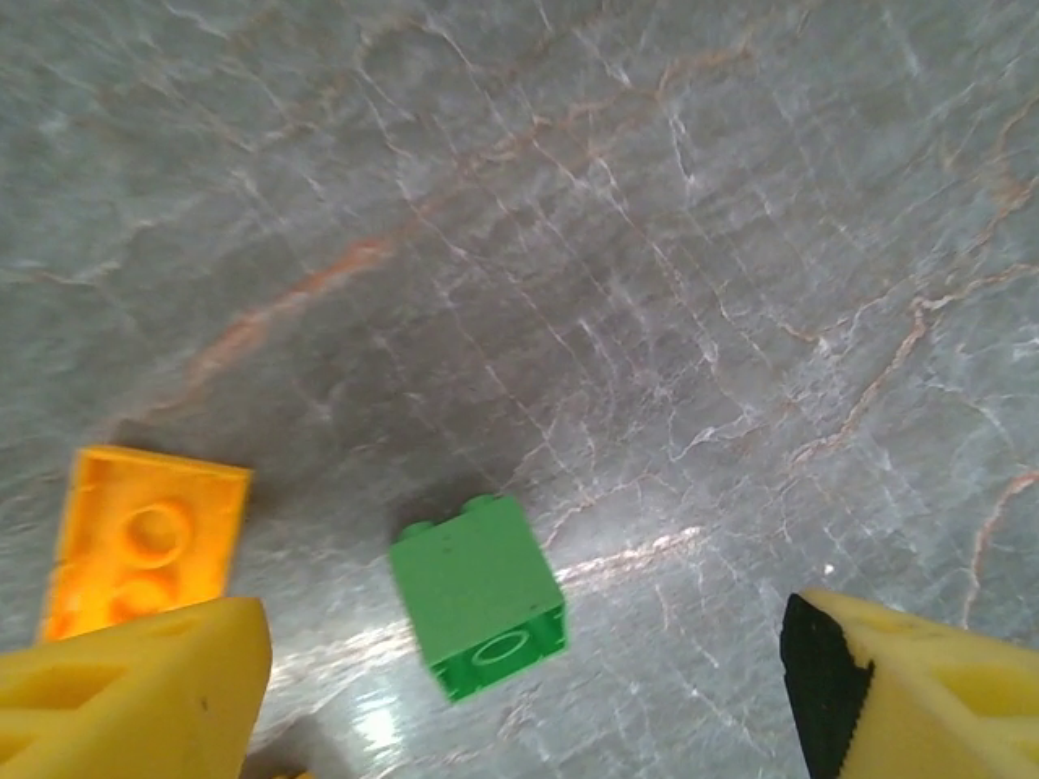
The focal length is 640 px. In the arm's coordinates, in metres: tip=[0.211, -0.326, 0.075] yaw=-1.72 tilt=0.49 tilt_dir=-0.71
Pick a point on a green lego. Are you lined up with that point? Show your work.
Green lego: pixel (481, 593)
Going straight down, the gripper lands at: (462, 542)
Offset right in the picture: about 0.002 m
Offset up in the picture: about -0.009 m
Picture right, in the arm's axes = (cos(yaw), sin(yaw)) = (cos(-1.72), sin(-1.72)) = (-0.149, -0.989)
Picture up, in the arm's axes = (-sin(yaw), cos(yaw)) = (0.989, -0.149)
Move = offset right * picture right + offset up * picture up = 0.002 * (-0.149, -0.989) + (-0.009) * (0.989, -0.149) = (-0.009, -0.001) m
New position = tip + move = (0.211, -0.326) + (-0.009, -0.001) = (0.202, -0.327) m
Distance to move = sqrt((-0.009)^2 + (-0.001)^2) = 0.009 m
Lined up (within 0.02 m)? 0.009 < 0.02, so yes
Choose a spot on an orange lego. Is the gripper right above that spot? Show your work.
Orange lego: pixel (146, 544)
Going straight down, the gripper lands at: (462, 542)
Offset right in the picture: about -0.065 m
Offset up in the picture: about 0.003 m
Picture right, in the arm's axes = (cos(yaw), sin(yaw)) = (cos(-1.72), sin(-1.72)) = (-0.149, -0.989)
Picture up, in the arm's axes = (-sin(yaw), cos(yaw)) = (0.989, -0.149)
Move = offset right * picture right + offset up * picture up = -0.065 * (-0.149, -0.989) + 0.003 * (0.989, -0.149) = (0.013, 0.064) m
New position = tip + move = (0.211, -0.326) + (0.013, 0.064) = (0.224, -0.262) m
Distance to move = sqrt(0.013^2 + 0.064^2) = 0.065 m
Lined up (within 0.02 m)? 0.065 >= 0.02, so no
